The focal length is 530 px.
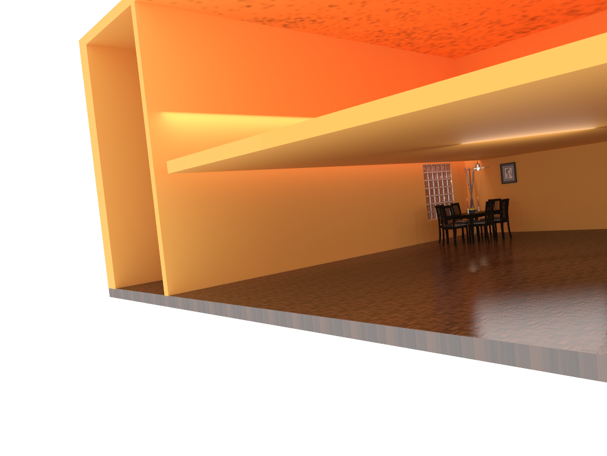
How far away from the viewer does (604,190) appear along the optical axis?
1042 centimetres

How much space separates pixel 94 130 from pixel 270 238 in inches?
141

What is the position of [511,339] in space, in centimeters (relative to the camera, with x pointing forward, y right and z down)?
(370, 146, 78)

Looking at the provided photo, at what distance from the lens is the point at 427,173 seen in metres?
11.7

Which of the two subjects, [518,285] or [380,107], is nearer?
[380,107]

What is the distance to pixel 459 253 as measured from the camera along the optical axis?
8.93m

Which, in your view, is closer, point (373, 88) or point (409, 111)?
point (409, 111)

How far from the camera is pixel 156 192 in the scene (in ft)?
24.7

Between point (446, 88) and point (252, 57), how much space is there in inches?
219

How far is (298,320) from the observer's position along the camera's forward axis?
17.6 feet

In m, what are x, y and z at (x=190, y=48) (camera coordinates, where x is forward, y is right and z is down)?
(7.96, -1.71, -2.72)

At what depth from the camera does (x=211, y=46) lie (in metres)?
8.21

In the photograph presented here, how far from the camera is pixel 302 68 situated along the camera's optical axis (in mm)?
9406

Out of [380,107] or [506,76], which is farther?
[380,107]

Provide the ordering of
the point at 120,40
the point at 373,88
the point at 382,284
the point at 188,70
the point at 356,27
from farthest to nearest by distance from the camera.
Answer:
the point at 373,88, the point at 356,27, the point at 120,40, the point at 188,70, the point at 382,284

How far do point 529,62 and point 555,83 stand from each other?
0.95 feet

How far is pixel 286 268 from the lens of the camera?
29.6 feet

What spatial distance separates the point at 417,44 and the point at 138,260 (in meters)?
7.12

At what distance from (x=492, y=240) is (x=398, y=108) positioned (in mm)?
7254

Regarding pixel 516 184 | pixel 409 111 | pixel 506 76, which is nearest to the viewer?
pixel 506 76

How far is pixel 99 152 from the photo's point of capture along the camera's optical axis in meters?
9.02

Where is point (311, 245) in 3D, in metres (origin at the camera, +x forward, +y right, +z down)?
(9.40, 0.14, 0.31)

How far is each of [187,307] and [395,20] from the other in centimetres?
617
